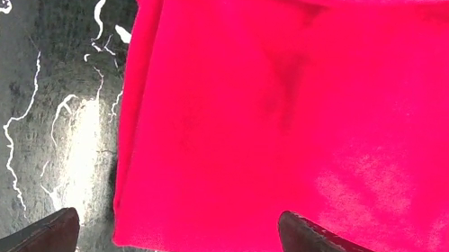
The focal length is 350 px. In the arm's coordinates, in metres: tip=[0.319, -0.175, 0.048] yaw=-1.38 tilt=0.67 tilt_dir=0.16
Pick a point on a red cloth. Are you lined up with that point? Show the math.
Red cloth: pixel (320, 106)
Going straight down, the gripper lands at: (178, 207)
Offset right in the image ≈ 0.065 m
Offset up in the image ≈ 0.050 m
Image right, in the arm's axes = (cos(yaw), sin(yaw)) = (cos(-1.38), sin(-1.38)) = (0.190, -0.982)
Image up, in the arm's axes = (-sin(yaw), cos(yaw)) = (0.982, 0.190)
Move = offset right * image right + offset up * image up = 0.065 * (0.190, -0.982) + 0.050 * (0.982, 0.190) = (0.061, -0.054) m
Goal = tip + move = (0.319, -0.175) + (0.061, -0.054) = (0.380, -0.229) m
Length of the move = sqrt(0.061^2 + (-0.054)^2) = 0.081 m
Lined up (within 0.02 m)? 0.081 >= 0.02, so no
